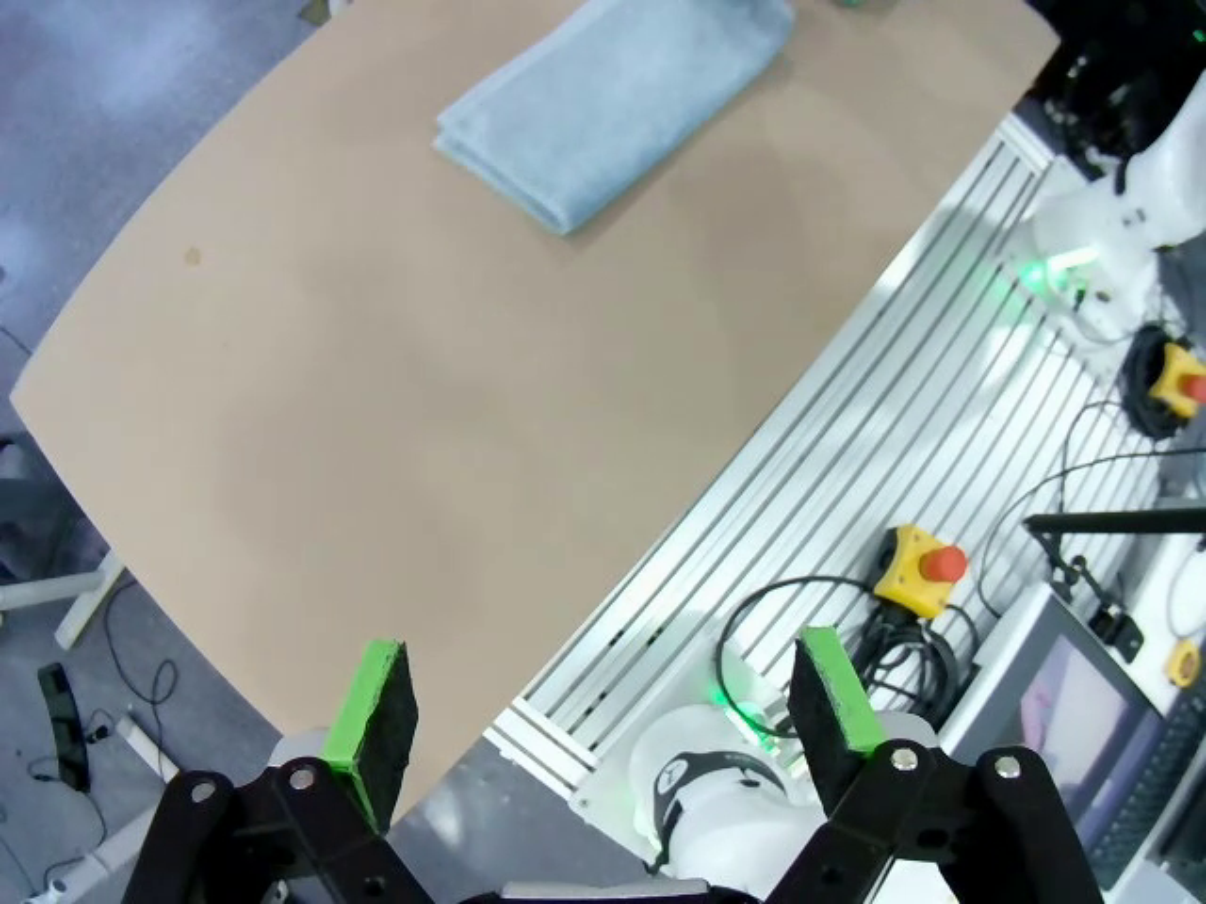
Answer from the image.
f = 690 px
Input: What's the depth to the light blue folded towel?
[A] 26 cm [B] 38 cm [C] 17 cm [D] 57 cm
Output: D
